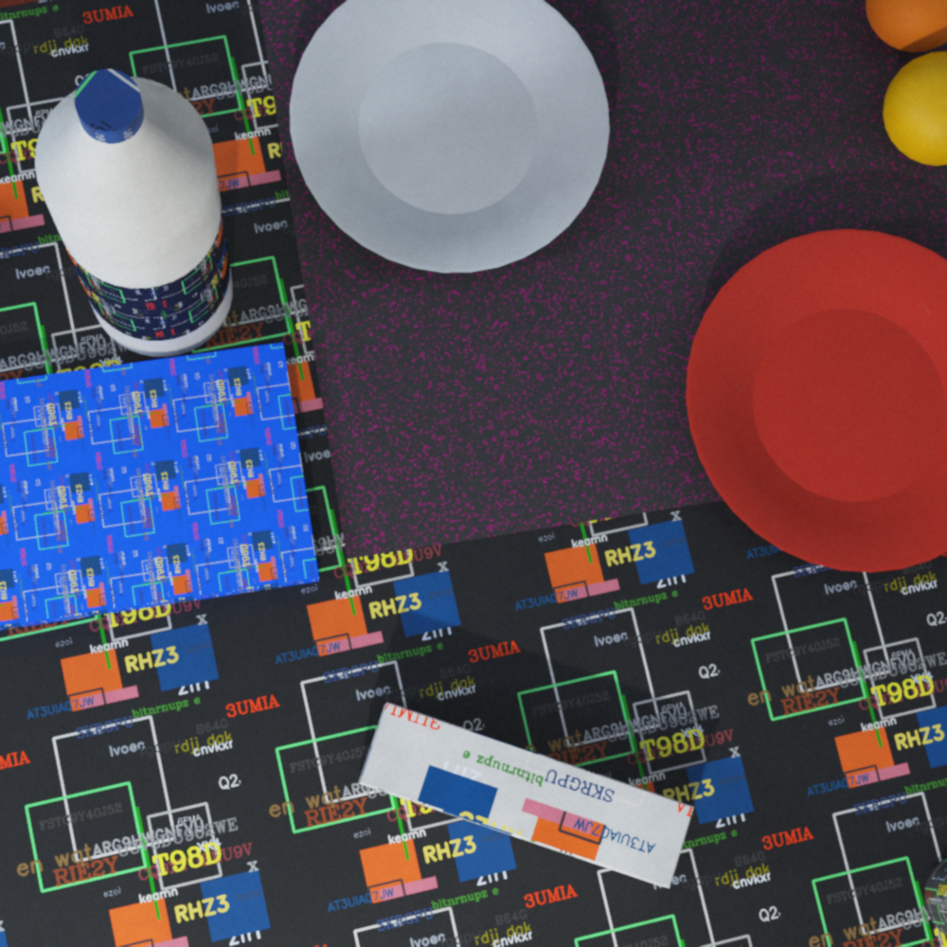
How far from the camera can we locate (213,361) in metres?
1.10

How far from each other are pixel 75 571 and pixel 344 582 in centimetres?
16.1

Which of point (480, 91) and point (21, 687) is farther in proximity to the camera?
point (480, 91)

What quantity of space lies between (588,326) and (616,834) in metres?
0.32

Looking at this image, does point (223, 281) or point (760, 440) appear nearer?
point (223, 281)

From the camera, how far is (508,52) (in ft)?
3.81

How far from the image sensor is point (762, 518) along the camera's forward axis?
1.11 metres

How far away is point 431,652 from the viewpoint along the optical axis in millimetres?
1097

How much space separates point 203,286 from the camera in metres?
1.01

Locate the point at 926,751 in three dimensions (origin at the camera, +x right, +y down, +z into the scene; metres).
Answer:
(0.281, 0.173, 1.114)

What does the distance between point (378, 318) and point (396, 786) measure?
0.962 feet

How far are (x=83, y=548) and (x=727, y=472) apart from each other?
0.40 metres

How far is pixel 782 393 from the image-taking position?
1.14m

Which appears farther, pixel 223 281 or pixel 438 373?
pixel 438 373

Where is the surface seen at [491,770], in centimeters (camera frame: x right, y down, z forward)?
(1.0, 17.3, 104.7)

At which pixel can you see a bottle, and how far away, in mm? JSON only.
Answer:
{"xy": [138, 210], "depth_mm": 869}

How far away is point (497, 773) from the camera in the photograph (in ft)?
3.44

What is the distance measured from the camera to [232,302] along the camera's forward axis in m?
1.12
